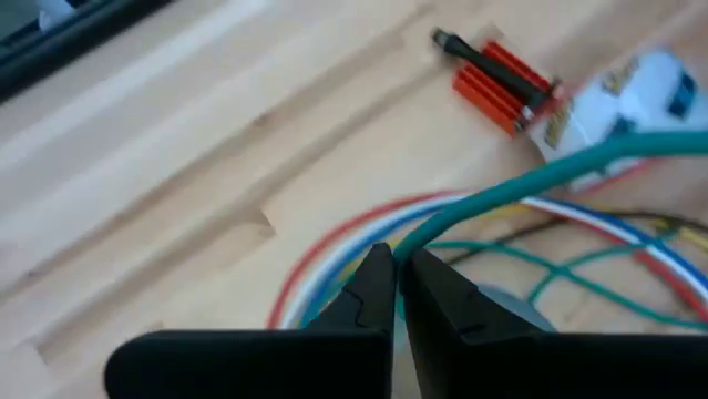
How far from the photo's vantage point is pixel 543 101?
0.823 ft

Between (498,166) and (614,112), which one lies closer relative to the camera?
(614,112)

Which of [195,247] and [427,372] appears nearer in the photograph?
[427,372]

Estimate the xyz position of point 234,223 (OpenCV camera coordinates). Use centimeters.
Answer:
(-9.0, 1.8, 26.9)

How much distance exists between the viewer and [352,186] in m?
0.271

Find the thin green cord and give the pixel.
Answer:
(521, 184)

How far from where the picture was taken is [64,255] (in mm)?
269

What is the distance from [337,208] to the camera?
0.268 meters

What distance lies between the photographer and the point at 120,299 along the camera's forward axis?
0.850 feet

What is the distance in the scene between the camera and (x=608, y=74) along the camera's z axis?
0.189 metres

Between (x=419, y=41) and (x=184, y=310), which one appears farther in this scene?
(x=419, y=41)

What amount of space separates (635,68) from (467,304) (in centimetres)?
19.6

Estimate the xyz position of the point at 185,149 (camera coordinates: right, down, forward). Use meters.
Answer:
(-0.134, -0.040, 0.286)

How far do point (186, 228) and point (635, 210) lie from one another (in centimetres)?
33.2

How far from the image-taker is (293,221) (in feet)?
0.876

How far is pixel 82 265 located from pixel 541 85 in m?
0.369

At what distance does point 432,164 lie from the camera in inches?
10.73

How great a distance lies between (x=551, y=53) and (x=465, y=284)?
28.9 centimetres
